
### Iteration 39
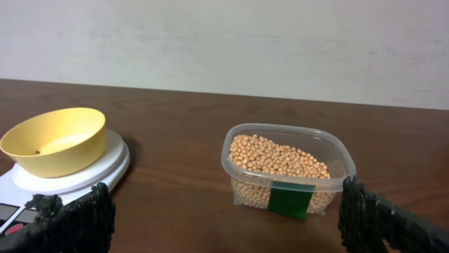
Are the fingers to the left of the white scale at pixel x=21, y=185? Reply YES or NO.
NO.

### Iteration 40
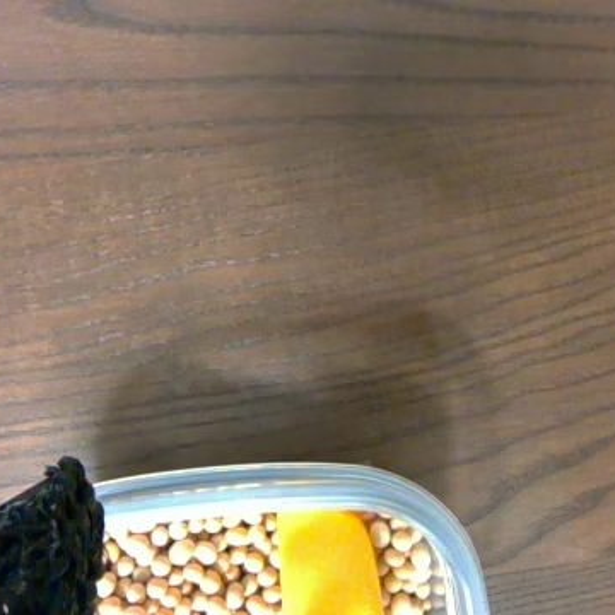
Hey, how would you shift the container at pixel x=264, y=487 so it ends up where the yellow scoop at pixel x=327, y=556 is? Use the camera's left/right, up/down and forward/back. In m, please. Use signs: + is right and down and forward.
[0.018, 0.024, 0.009]
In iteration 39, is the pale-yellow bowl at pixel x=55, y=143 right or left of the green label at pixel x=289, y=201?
left
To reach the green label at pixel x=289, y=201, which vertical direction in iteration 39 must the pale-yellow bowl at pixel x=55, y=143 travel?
down
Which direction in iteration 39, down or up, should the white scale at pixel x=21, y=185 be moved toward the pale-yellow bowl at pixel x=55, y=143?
up
